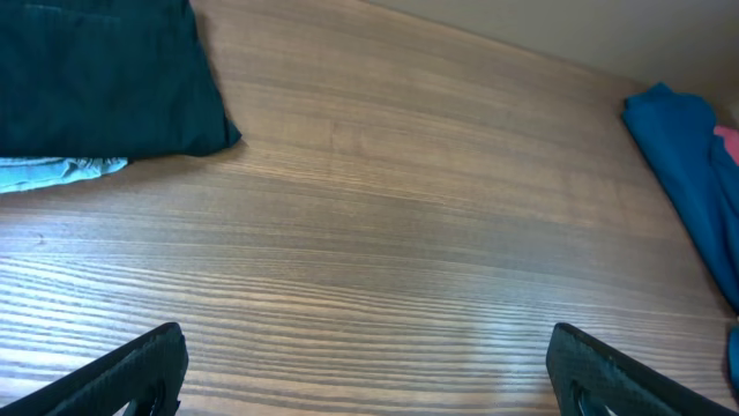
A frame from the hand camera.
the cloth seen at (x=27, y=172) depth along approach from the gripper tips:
25 centimeters
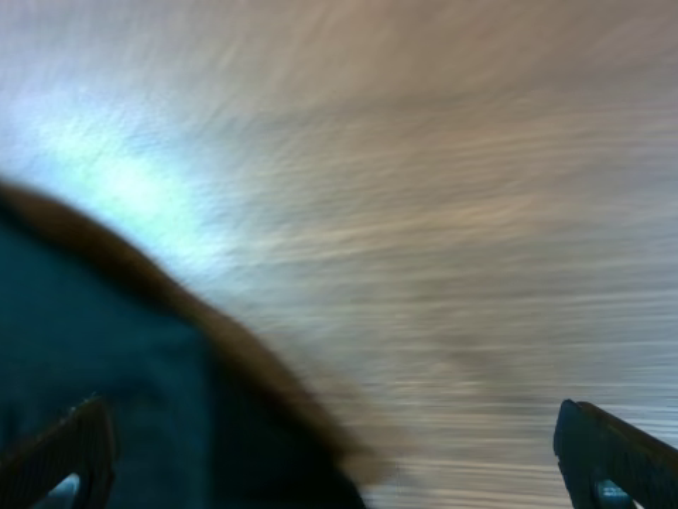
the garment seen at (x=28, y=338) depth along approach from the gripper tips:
11 centimeters
